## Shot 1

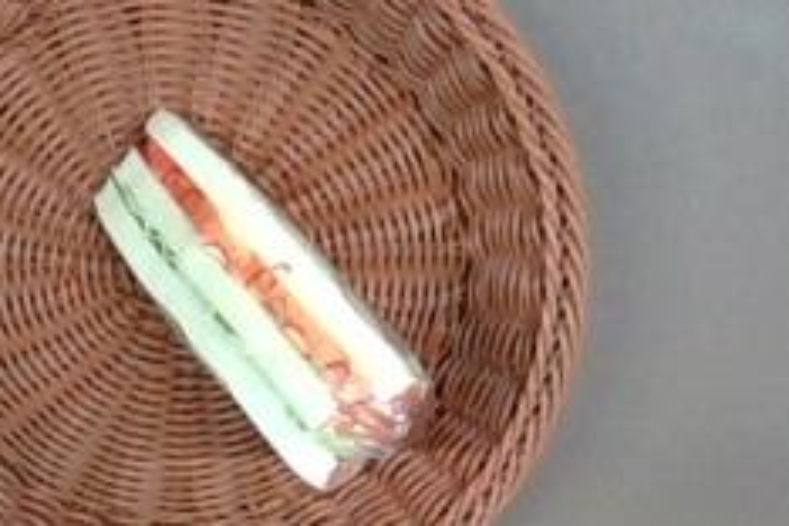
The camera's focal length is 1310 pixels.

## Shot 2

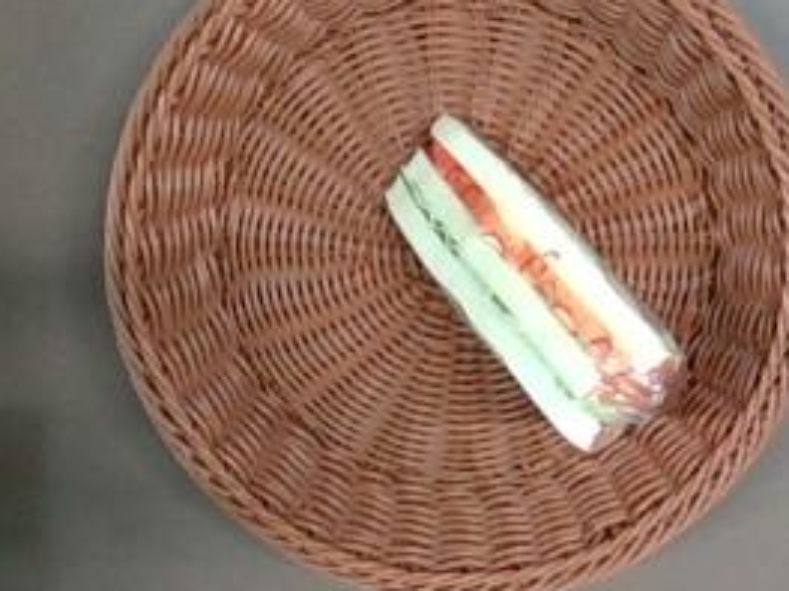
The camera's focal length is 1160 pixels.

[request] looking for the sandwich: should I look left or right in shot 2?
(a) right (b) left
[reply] a
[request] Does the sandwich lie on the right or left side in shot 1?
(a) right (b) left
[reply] b
